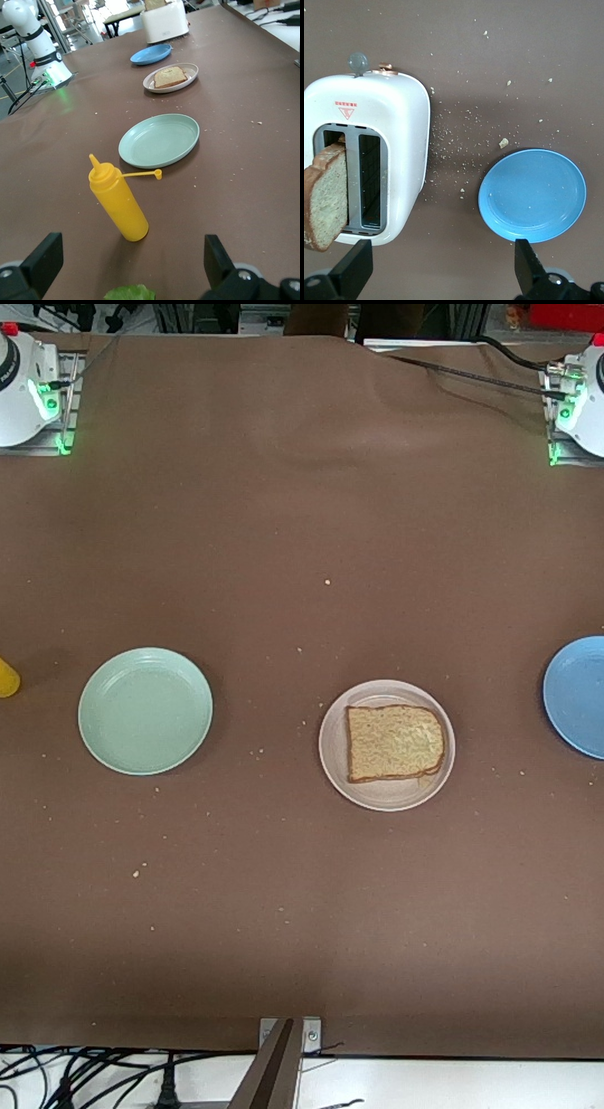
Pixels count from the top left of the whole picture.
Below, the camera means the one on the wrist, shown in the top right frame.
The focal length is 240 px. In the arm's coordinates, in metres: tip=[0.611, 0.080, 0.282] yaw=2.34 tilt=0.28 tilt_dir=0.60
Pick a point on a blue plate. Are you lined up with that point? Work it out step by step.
Blue plate: pixel (532, 195)
Spot straight below the gripper: (461, 130)
Gap right in the image ≈ 0.137 m
Gap up in the image ≈ -0.129 m
Image right, in the arm's axes = (cos(yaw), sin(yaw)) = (cos(2.34), sin(2.34)) = (-0.696, 0.718)
Image up, in the arm's axes = (-sin(yaw), cos(yaw)) = (-0.718, -0.696)
Move = gap right × image right + gap up × image up = 0.137 × (-0.696, 0.718) + (-0.129) × (-0.718, -0.696) = (-0.003, 0.188) m
Goal = tip + move = (0.611, 0.080) + (-0.003, 0.188) = (0.608, 0.268) m
Length of the move = √((-0.003)² + 0.188²) = 0.188 m
Lined up (within 0.02 m)? 0.188 ≥ 0.02, so no
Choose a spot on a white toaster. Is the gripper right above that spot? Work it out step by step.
White toaster: pixel (361, 156)
Spot straight below the gripper: (461, 130)
Gap right in the image ≈ -0.114 m
Gap up in the image ≈ 0.012 m (as if seen from straight overhead; perspective puts the point's pixel below the landing spot)
Image right, in the arm's axes = (cos(yaw), sin(yaw)) = (cos(2.34), sin(2.34)) = (-0.696, 0.718)
Image up, in the arm's axes = (-sin(yaw), cos(yaw)) = (-0.718, -0.696)
Move = gap right × image right + gap up × image up = -0.114 × (-0.696, 0.718) + 0.012 × (-0.718, -0.696) = (0.071, -0.090) m
Goal = tip + move = (0.611, 0.080) + (0.071, -0.090) = (0.682, -0.010) m
Length of the move = √(0.071² + (-0.090)²) = 0.115 m
Lined up (within 0.02 m)? 0.115 ≥ 0.02, so no
